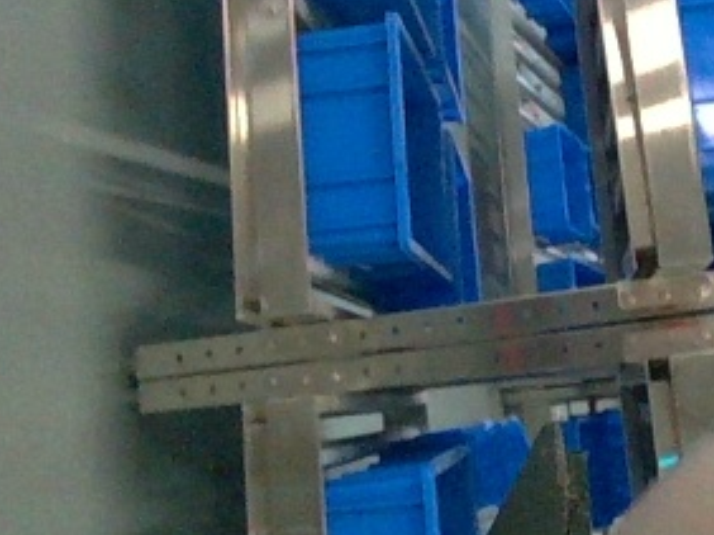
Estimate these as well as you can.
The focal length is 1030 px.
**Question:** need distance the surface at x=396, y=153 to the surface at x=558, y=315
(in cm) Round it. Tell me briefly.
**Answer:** approx 32 cm

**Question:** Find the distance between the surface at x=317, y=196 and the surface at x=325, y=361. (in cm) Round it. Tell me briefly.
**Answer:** Approximately 25 cm.

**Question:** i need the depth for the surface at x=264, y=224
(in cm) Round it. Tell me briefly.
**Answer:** That's 145 cm.

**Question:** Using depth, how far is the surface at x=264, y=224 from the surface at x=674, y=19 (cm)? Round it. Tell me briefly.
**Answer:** roughly 62 cm

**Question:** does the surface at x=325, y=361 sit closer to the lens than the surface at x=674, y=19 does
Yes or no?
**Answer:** No.

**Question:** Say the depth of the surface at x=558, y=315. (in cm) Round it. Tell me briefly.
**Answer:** The camera is 142 cm from the surface at x=558, y=315.

